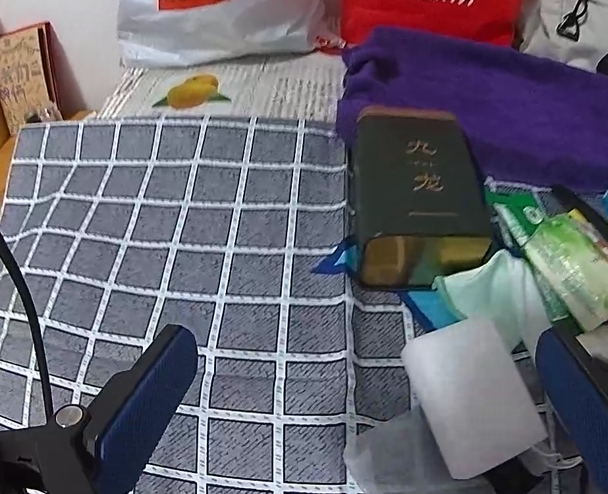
The spot at pixel (525, 97) or the white sponge at (473, 402): which one is farther away from the camera? the spot at pixel (525, 97)
From this vantage point, how far off is the spot at pixel (261, 64) in centimetres? A rough figure will do. approximately 44 centimetres
Depth estimate for the spot at pixel (603, 446), please. I need it in centimetres. A rough figure will do. approximately 6 centimetres
In terms of distance from the camera, does the spot at pixel (277, 314) exceed the spot at pixel (265, 456)? Answer yes or no. yes
